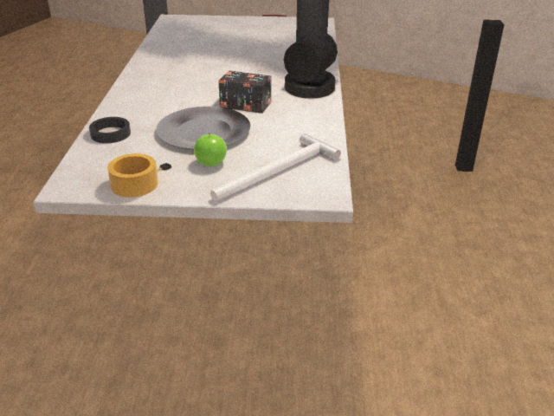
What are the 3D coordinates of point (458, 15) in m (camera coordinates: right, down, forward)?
(1.118, -1.188, 3.761)

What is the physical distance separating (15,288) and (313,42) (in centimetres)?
150.3

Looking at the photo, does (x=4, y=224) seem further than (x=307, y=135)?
Yes

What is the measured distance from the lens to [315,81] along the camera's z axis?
1.684m

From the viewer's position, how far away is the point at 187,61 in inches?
75.04

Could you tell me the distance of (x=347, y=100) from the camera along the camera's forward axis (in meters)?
3.758

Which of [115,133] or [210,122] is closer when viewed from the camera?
[115,133]

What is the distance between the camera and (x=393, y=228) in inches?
104.73

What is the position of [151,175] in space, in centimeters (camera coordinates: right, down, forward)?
(-26.2, -6.7, 126.8)

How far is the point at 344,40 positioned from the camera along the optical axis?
415.4 cm

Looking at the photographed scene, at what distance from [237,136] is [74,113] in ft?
7.928

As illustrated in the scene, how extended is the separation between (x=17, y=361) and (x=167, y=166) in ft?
3.570

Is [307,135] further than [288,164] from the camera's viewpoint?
Yes

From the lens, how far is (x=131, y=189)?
4.127 ft

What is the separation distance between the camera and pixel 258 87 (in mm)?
1564

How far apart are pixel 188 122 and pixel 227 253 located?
1044 mm

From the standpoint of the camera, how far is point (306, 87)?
5.455 feet
